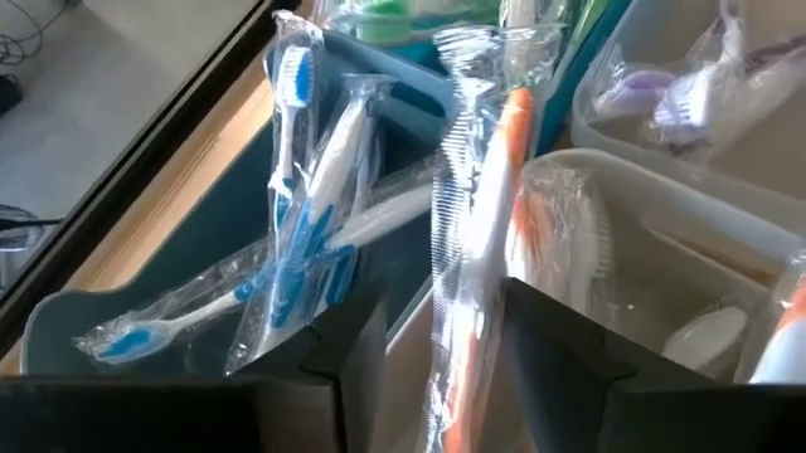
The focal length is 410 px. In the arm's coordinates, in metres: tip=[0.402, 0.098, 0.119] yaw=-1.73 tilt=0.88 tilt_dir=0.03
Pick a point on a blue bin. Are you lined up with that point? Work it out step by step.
Blue bin: pixel (222, 225)
Going straight down, the gripper lands at: (446, 308)
Error right in the image ≈ -0.124 m
Error up in the image ≈ 0.071 m
Image right, in the arm's axes = (cos(yaw), sin(yaw)) = (cos(-1.73), sin(-1.73)) = (-0.159, -0.987)
Image up, in the arm's axes = (-sin(yaw), cos(yaw)) = (0.987, -0.159)
Move = error right × image right + error up × image up = -0.124 × (-0.159, -0.987) + 0.071 × (0.987, -0.159) = (0.090, 0.111) m
Goal = tip + move = (0.402, 0.098) + (0.090, 0.111) = (0.492, 0.209) m
Distance to move = √(0.090² + 0.111²) = 0.143 m
Lined up (within 0.02 m)? 0.143 ≥ 0.02, so no
